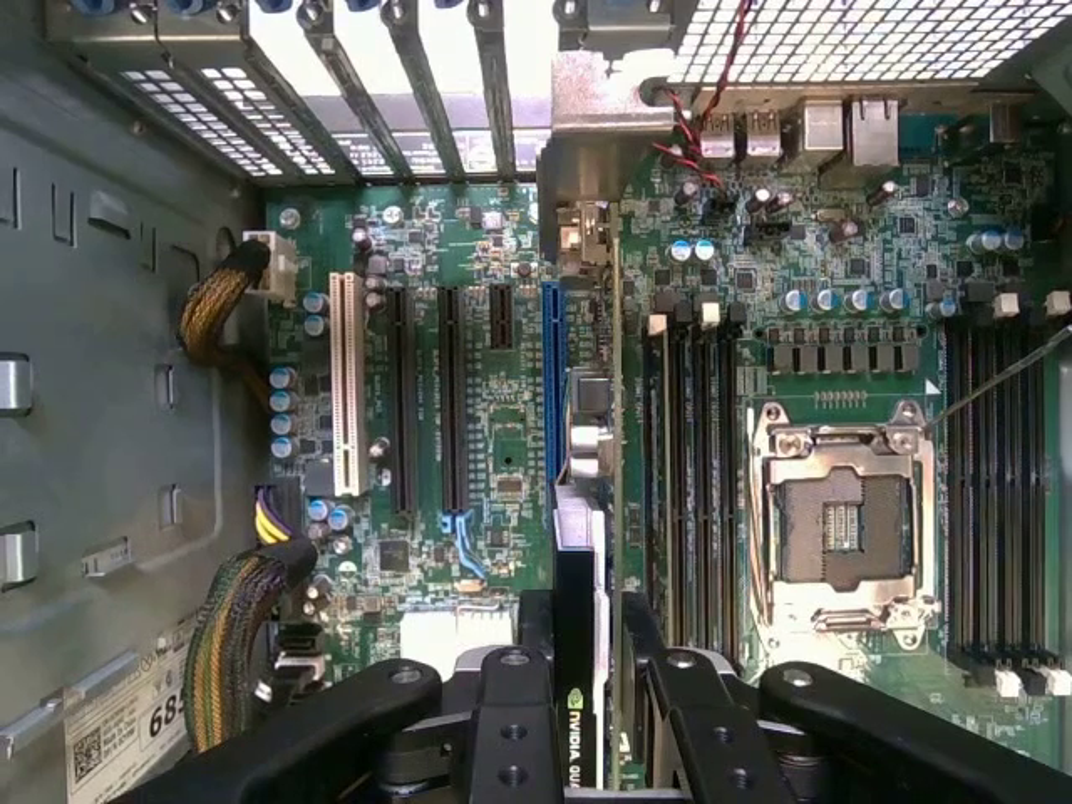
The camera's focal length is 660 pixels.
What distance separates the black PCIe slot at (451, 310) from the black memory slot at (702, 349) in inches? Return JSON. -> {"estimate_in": 3.9}
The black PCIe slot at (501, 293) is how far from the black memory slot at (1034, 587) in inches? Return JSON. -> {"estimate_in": 9.7}
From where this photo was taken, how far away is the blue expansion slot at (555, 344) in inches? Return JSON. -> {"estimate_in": 10.2}
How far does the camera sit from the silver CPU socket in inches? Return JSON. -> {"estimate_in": 10.5}
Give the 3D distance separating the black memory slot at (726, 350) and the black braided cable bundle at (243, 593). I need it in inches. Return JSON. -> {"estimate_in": 7.5}
